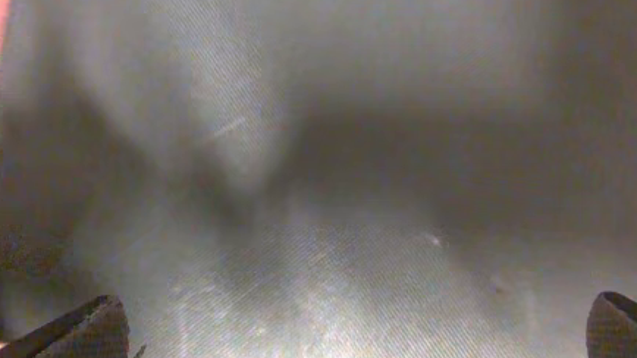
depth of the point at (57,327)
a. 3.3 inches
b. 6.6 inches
a. 3.3 inches
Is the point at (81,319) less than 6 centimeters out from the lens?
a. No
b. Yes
a. No
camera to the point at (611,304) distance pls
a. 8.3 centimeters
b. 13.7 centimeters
a. 8.3 centimeters
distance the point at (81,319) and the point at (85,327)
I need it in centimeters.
0.2 centimeters
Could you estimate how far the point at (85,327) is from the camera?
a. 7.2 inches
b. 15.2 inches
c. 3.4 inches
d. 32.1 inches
c. 3.4 inches
